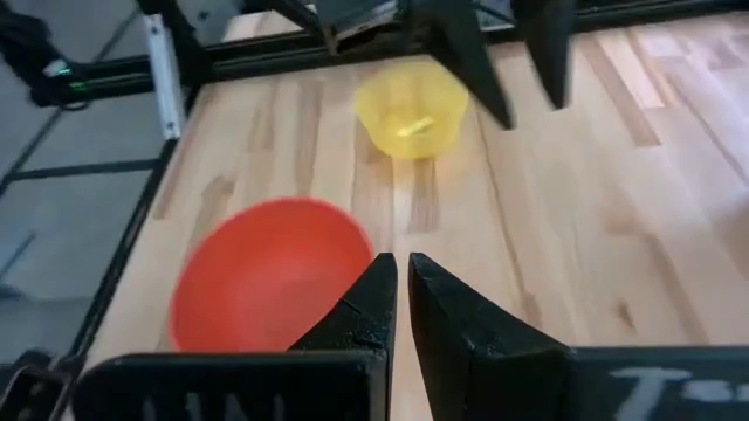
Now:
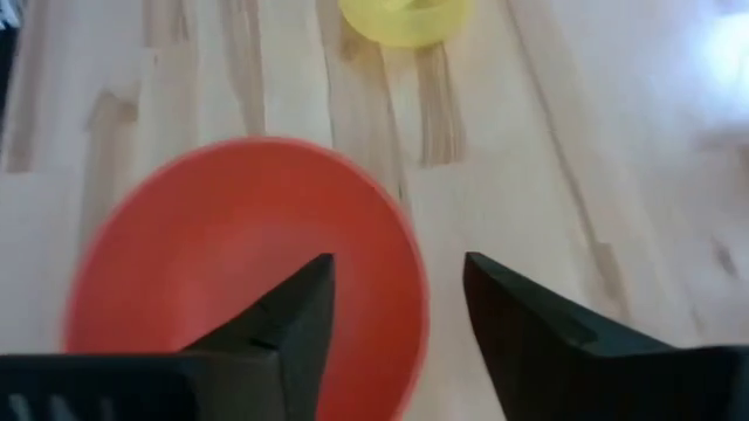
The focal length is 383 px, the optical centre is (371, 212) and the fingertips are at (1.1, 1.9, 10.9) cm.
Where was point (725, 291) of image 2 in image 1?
[622, 336]
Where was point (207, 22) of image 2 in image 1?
[285, 140]
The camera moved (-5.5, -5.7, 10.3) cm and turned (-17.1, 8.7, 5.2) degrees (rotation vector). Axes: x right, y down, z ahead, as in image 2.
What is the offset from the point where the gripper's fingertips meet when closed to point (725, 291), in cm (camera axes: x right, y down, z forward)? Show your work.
Match in image 1: (622, 336)
Lens distortion: small
Corrected for the turn = (622, 336) rotated by (17.1, -8.7, -5.2) degrees = (542, 195)
Disparity in x = 542 - 725 = -183 px
Pixels from centre = 542 - 371 = 171 px
Depth = (focal length * move right - pixels from centre * move ahead) / disparity = (383 * (-5.5) - 171 * 10.3) / (-183) = (-2106.5 - 1761.3) / (-183) = -3867.8 / (-183) = 21.1 cm
Right of the camera: about 19.7 cm
Down from the camera: about 4.4 cm
Offset = (right, down, depth) - fingertips = (19.7, 4.4, 21.1) - (1.1, 1.9, 10.9) = (18.6, 2.5, 10.2) cm
Between the fingers? no
